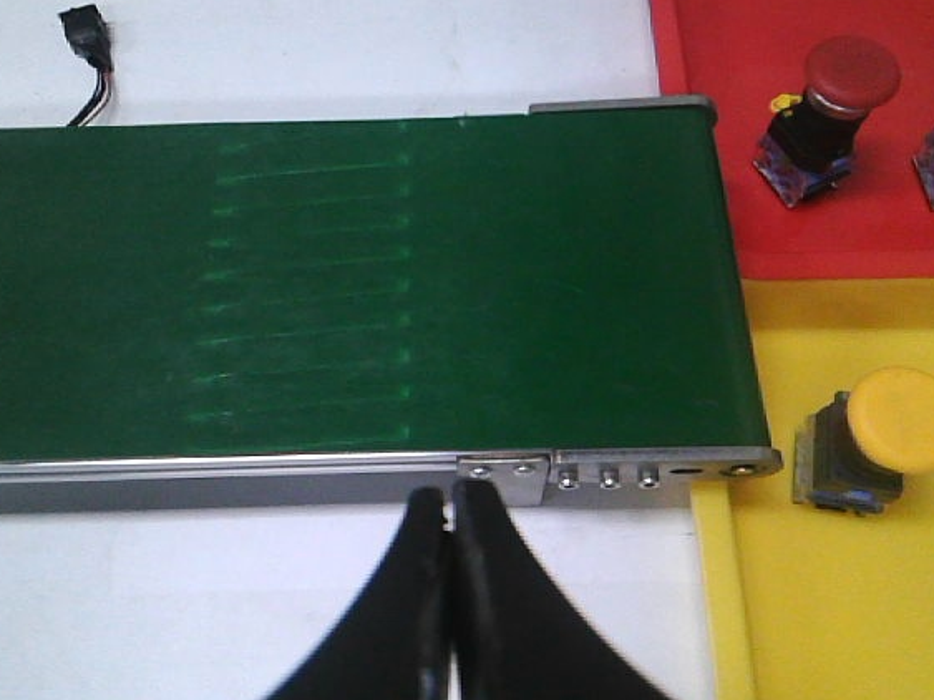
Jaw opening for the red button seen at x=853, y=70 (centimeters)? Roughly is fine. 4 centimeters
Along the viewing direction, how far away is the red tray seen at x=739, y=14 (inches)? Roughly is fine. 18 inches
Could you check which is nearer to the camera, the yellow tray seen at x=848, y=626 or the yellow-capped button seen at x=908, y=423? the yellow-capped button
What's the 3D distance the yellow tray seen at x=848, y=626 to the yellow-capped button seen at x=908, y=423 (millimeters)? 95 millimeters
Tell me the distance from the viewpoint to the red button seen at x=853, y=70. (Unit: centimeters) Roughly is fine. 34 centimeters
